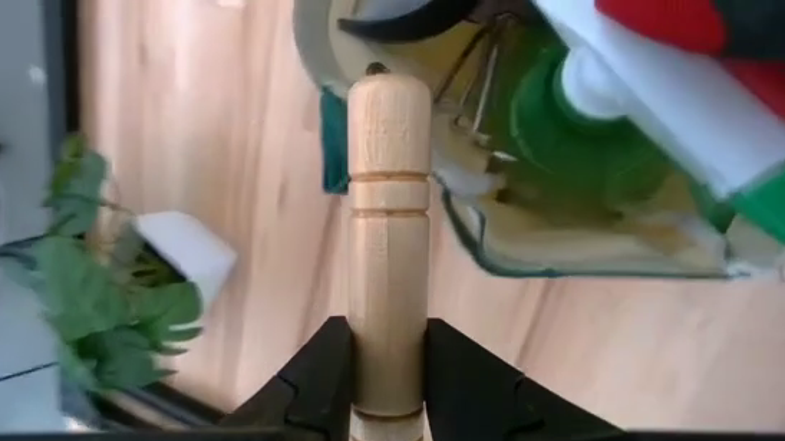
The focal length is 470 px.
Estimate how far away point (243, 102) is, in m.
0.323
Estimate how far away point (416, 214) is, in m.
0.092
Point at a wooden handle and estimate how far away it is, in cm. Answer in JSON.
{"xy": [391, 98], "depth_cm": 8.7}
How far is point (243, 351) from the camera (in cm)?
37.8
